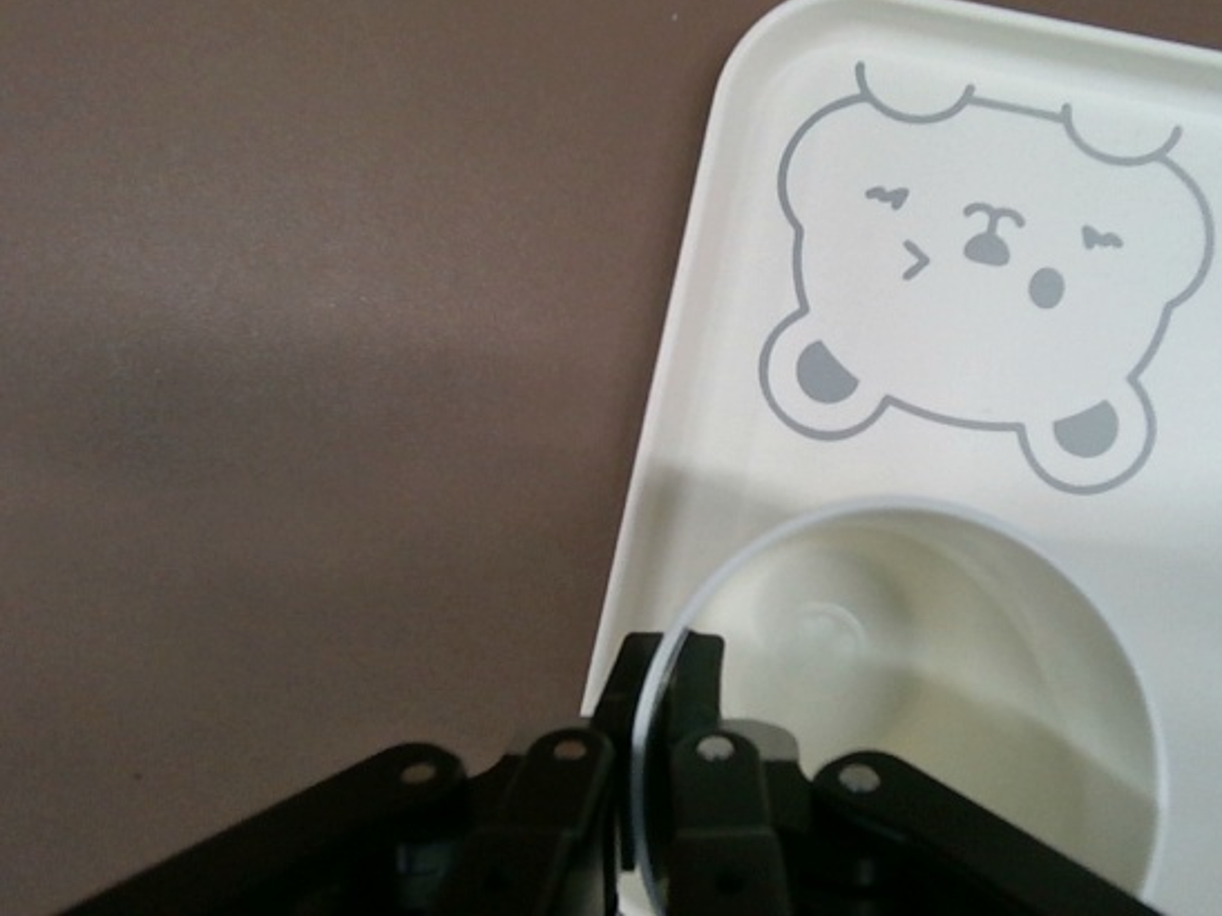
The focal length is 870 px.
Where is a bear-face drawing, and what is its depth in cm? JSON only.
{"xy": [984, 280], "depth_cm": 20.4}
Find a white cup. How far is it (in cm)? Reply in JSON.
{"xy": [928, 704], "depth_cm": 19.0}
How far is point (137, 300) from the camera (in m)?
0.21
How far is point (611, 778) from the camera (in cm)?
11.9
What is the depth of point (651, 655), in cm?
15.4
